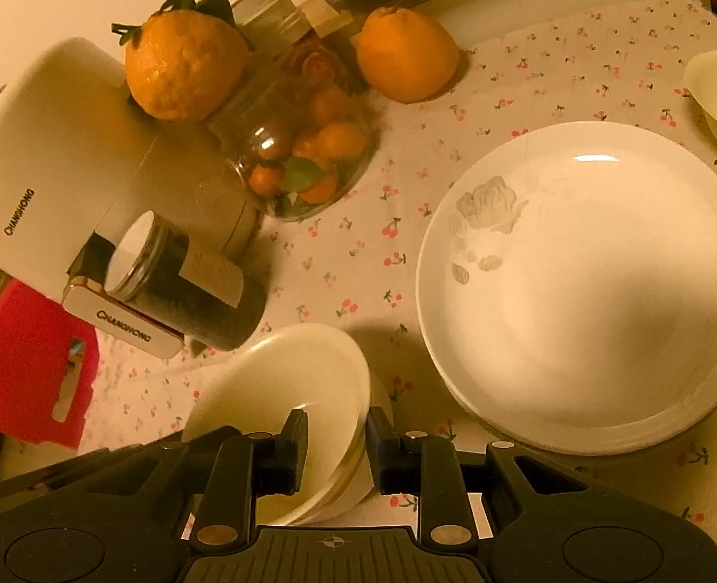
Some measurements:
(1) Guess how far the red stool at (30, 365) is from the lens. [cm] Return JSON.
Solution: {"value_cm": 51.3}
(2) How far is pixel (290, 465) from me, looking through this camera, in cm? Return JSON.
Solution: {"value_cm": 9.2}
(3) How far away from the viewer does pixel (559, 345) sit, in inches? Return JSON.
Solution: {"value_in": 7.0}
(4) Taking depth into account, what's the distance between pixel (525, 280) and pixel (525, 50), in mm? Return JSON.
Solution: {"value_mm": 273}
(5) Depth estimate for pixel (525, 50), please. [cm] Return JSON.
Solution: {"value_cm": 31.5}
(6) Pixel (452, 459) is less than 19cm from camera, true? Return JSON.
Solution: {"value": true}
